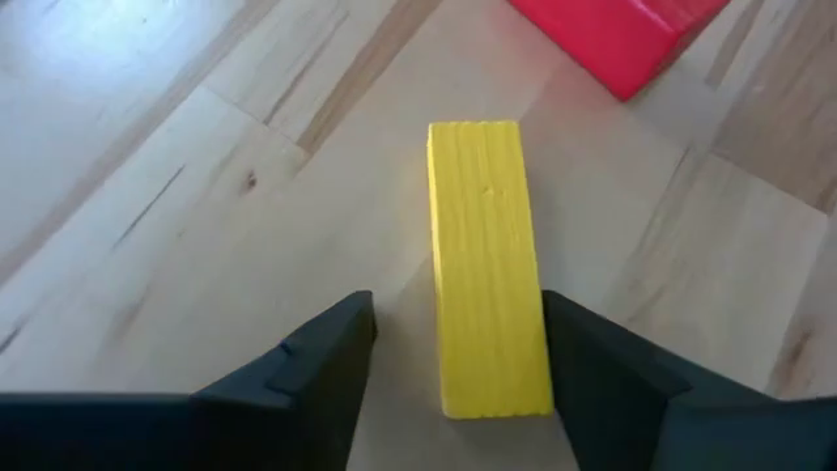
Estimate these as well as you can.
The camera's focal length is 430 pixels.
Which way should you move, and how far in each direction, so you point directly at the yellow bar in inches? 0.2 inches right and 0.7 inches up to line up with the yellow bar.
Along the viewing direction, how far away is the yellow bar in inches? Roughly 3.6 inches.
